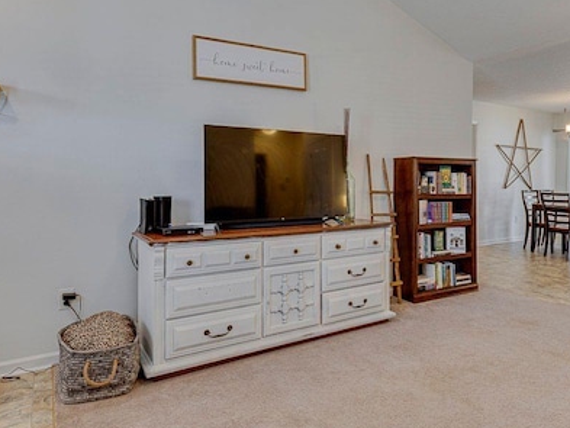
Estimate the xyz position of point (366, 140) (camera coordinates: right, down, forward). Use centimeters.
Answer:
(73, -66, 382)

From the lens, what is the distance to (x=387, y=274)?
11.0 ft

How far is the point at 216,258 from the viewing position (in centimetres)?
262

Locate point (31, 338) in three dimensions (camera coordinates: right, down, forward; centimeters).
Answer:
(-148, 73, 279)

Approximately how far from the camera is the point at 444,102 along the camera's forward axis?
4.22m

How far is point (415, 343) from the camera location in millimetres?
2872

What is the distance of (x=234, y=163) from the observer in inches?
116

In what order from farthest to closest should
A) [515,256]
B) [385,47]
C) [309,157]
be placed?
1. [515,256]
2. [385,47]
3. [309,157]

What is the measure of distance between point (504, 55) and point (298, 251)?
2.97 metres

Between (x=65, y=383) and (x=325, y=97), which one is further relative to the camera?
(x=325, y=97)

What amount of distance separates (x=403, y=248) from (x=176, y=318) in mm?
2164

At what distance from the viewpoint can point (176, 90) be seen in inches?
119

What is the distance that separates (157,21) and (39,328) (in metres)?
2.06

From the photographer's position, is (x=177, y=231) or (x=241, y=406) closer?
(x=241, y=406)

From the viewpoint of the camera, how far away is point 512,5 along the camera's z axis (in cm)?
327

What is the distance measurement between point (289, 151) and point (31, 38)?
1.66m

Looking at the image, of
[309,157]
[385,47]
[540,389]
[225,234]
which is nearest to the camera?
[540,389]

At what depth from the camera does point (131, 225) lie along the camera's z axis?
296 centimetres

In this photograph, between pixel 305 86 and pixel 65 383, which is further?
pixel 305 86

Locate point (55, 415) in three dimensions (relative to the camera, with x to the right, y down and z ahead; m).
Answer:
(-1.06, 0.95, 2.22)

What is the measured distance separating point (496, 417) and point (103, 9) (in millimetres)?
3168

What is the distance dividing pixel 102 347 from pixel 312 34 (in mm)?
2688

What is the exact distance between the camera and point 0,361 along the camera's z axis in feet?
8.96
